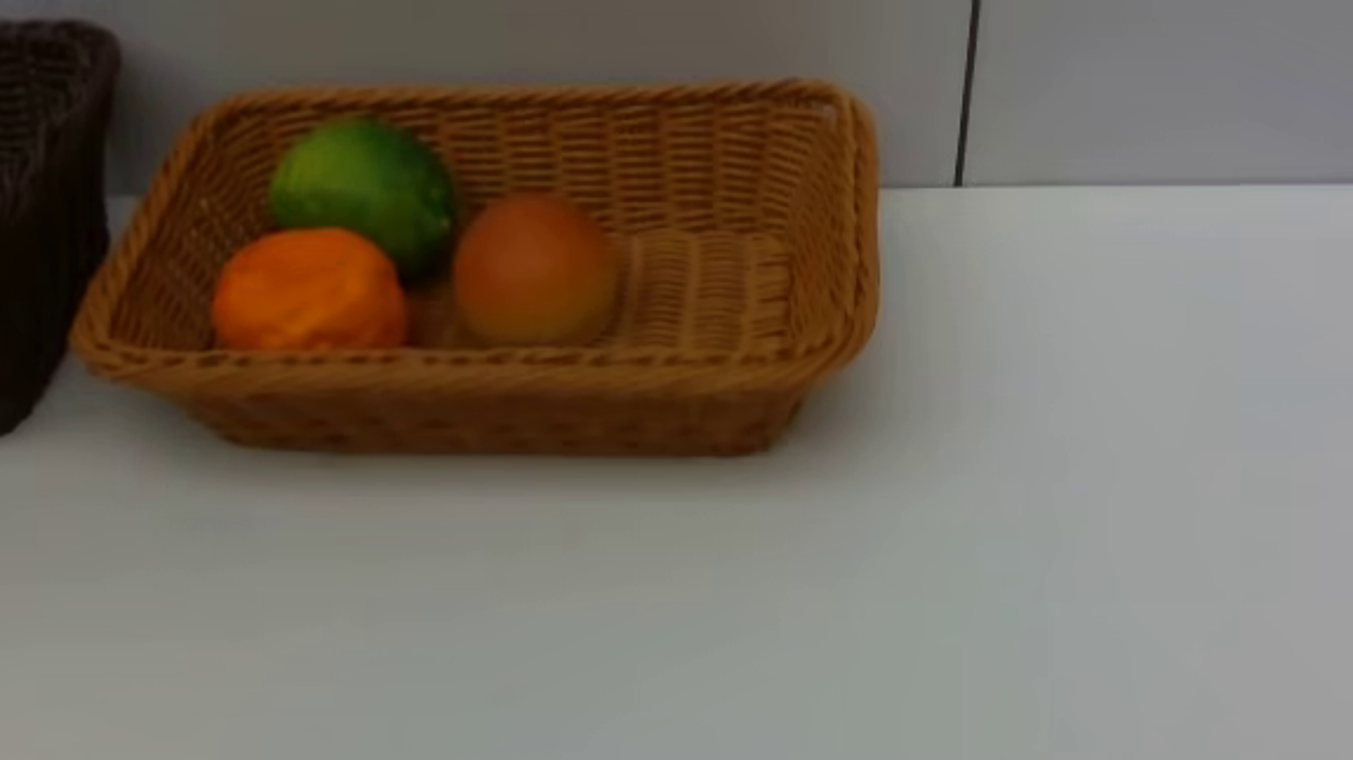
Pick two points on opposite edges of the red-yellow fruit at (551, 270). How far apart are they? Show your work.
Physical size ≈ 6.5 cm
Opposite edges: (455, 270), (617, 270)
Size in pixels = 617 - 455 = 162 px
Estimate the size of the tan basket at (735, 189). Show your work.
Physical size ≈ 29.1 cm
Opposite edges: (104, 267), (876, 267)
Size in pixels = 876 - 104 = 772 px
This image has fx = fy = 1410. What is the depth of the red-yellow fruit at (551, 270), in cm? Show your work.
Distance = focal length * physical size / size in pixels = 1410 * 6.5 / 162 = 56.6 cm
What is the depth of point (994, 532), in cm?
51.2
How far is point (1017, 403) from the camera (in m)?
0.559
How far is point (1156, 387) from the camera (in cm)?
55.7
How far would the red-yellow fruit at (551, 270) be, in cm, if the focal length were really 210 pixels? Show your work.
Distance = focal length * physical size / size in pixels = 210 * 6.5 / 162 = 8.4 cm
